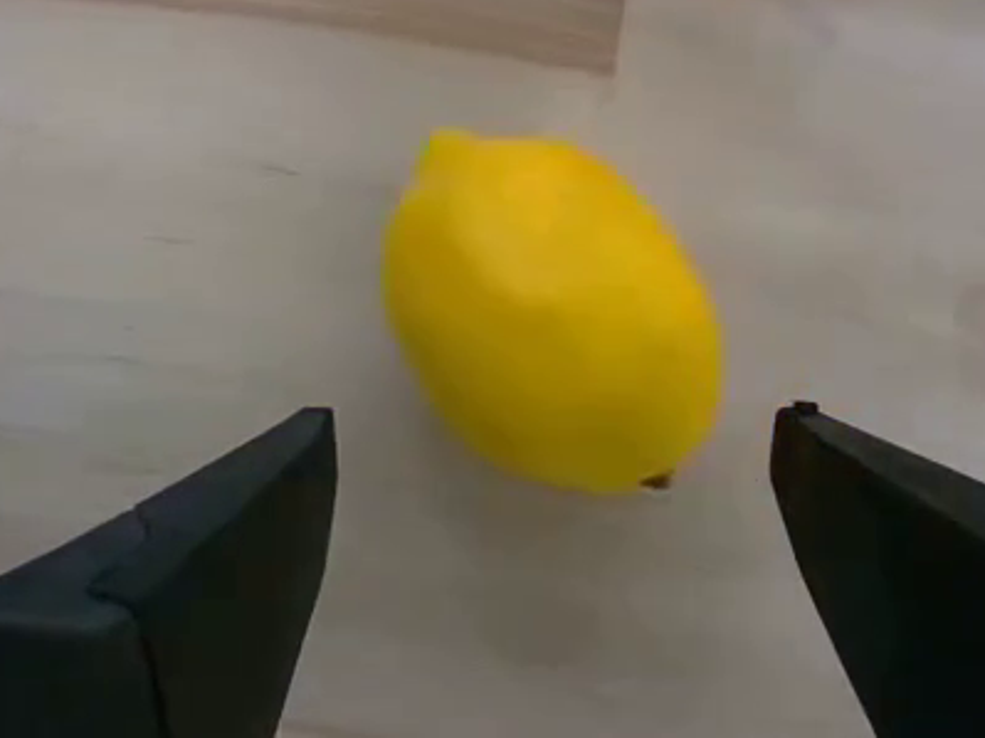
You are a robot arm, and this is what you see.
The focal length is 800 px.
For the fingertips to be even with the yellow lemon at pixel column 549, row 314, the arm must advance 17 millimeters.
According to the wrist camera, the yellow lemon at pixel column 549, row 314 sits relative to the claw's center line at 12 millimeters up.
